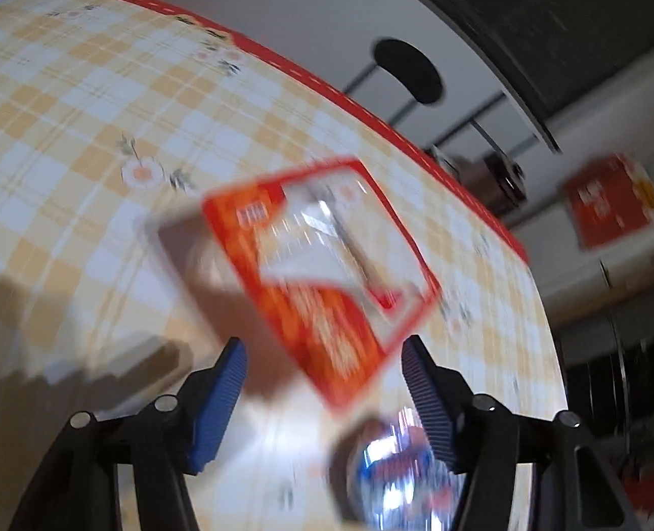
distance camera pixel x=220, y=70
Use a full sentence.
From the viewpoint of this photo, pixel x=220, y=70 is 10.1 in away.
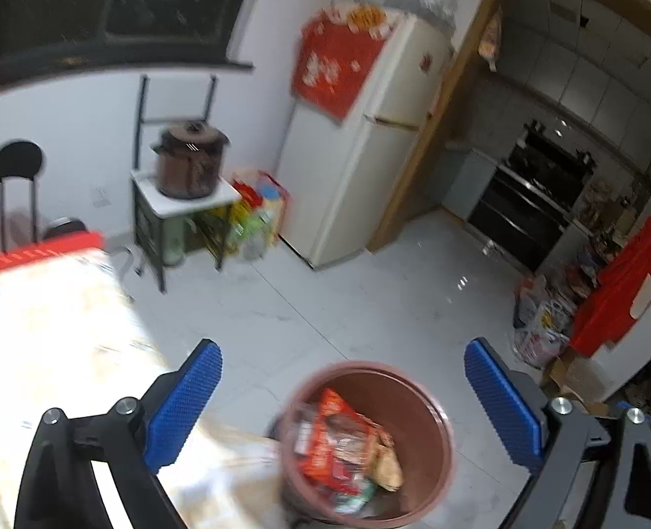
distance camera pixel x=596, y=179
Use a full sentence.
From the viewpoint of this photo, pixel x=596, y=179 is 83.8 in away.
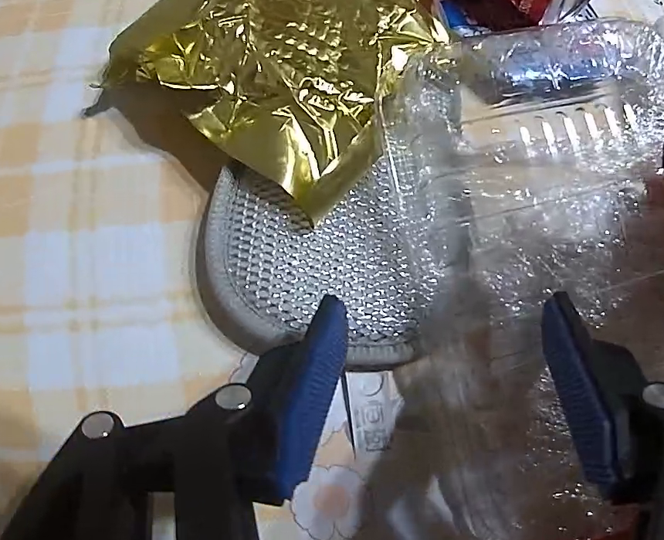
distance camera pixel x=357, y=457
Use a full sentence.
From the viewpoint of this photo, pixel x=357, y=457 is 5.9 in away.
